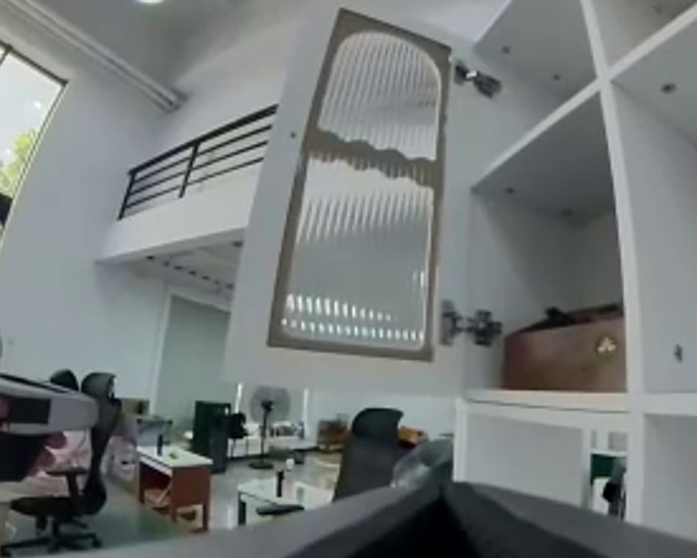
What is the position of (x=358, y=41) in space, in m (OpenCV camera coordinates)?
(0.001, -0.383, 0.573)

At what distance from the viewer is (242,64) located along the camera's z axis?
4002 millimetres

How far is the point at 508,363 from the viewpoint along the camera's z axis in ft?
1.460

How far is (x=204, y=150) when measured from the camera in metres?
4.064

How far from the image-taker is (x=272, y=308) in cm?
45.7

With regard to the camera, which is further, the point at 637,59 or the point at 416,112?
the point at 416,112

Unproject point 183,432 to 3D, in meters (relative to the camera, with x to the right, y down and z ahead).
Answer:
(-2.500, 2.202, 5.453)

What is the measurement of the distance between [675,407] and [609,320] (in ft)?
0.430

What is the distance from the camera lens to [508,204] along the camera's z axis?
56.8 centimetres

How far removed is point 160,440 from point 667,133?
4072 mm

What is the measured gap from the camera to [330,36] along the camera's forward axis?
56.2 centimetres

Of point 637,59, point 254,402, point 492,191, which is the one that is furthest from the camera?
point 254,402

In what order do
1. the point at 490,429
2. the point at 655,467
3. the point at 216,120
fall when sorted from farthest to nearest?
the point at 216,120 → the point at 490,429 → the point at 655,467

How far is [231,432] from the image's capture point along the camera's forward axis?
570.5 centimetres

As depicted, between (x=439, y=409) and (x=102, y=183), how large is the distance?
5.454 meters

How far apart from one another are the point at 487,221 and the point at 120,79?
18.676 feet

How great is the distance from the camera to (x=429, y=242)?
1.709ft

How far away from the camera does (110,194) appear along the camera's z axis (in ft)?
15.422

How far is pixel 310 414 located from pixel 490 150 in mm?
6693

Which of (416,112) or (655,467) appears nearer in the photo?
(655,467)

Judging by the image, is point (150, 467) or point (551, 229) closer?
point (551, 229)

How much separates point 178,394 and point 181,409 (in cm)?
22.4

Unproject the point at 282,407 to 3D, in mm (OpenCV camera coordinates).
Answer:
(-1171, 2156, 6462)
